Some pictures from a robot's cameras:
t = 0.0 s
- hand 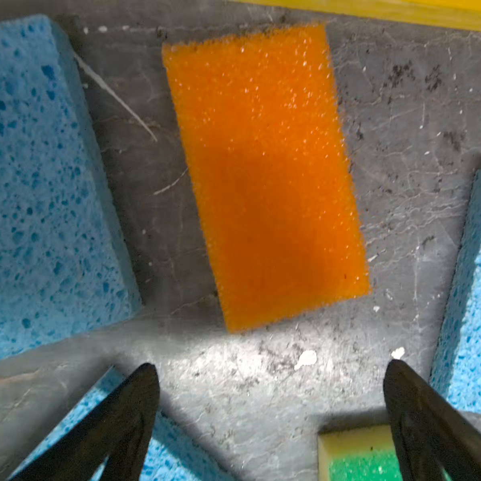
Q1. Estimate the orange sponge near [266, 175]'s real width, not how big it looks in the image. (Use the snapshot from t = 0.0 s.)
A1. 6.8 cm.

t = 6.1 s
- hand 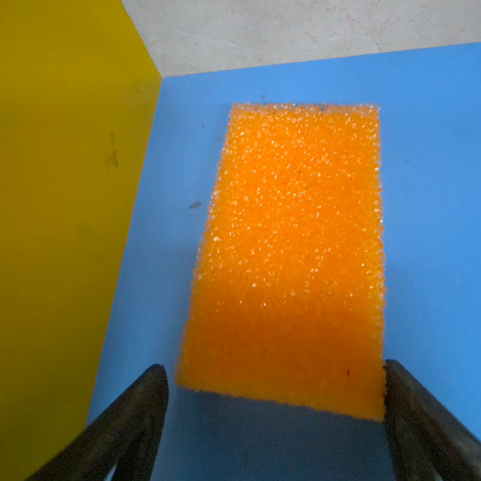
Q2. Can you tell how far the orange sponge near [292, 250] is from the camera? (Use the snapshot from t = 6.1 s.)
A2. 10.3 cm.

